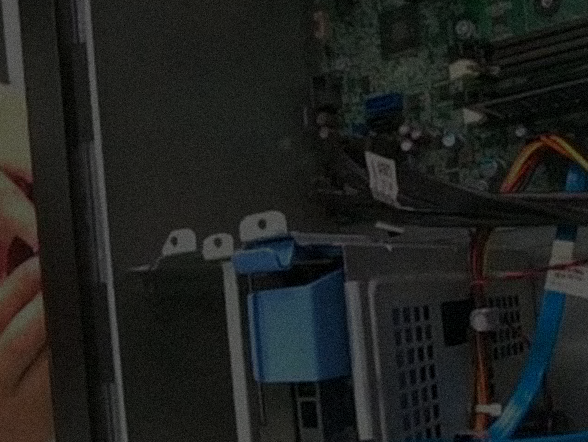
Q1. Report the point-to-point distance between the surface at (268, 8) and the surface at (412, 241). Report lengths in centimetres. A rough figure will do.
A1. Looks like 16 cm.

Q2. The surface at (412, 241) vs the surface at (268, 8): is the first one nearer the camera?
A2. Yep

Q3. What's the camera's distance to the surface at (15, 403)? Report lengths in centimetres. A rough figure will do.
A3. 47 cm.

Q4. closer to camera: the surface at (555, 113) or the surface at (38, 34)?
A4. The surface at (38, 34) is closer.

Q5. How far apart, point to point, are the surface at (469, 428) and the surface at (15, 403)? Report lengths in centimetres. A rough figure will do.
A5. About 32 cm apart.

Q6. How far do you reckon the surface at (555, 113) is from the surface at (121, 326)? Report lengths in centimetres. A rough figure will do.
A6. They're about 19 cm apart.

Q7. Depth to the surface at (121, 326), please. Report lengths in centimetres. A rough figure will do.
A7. Looks like 24 cm.

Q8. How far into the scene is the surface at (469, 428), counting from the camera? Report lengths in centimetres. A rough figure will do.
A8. I'd say 25 cm.

